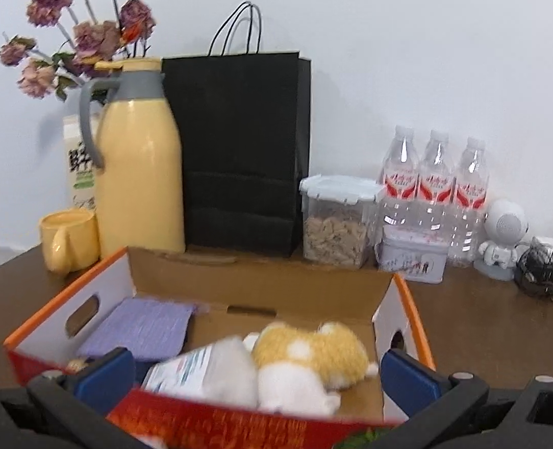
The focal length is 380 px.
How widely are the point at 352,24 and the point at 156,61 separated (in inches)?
13.49

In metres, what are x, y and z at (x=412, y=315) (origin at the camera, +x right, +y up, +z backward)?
(0.125, -0.080, -0.324)

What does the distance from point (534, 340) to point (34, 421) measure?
532 mm

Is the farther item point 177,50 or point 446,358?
point 177,50

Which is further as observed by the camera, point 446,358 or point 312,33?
point 312,33

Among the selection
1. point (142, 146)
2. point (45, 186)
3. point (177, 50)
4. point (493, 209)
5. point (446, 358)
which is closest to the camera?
point (446, 358)

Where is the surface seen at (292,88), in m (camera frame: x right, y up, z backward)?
(0.025, 0.205, -0.547)

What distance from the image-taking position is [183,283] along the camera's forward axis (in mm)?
452

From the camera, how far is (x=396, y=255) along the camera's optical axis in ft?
1.832

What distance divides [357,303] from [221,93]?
1.289 feet

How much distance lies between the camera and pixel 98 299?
383mm

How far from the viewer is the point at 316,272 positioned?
0.423m

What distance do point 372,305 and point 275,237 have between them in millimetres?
239

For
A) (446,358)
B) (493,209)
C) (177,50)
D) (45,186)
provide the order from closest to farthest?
1. (446,358)
2. (493,209)
3. (177,50)
4. (45,186)

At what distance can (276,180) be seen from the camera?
0.599m

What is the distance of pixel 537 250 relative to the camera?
0.560 meters

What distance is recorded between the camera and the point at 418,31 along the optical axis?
1.883ft

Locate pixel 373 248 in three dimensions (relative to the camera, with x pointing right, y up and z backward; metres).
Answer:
(0.160, -0.038, -0.614)

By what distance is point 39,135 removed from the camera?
0.840 meters

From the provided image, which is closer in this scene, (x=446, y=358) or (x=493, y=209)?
(x=446, y=358)

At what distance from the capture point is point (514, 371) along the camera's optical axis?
0.343 m

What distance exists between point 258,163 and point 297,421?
451mm

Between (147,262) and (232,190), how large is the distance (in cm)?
22.2
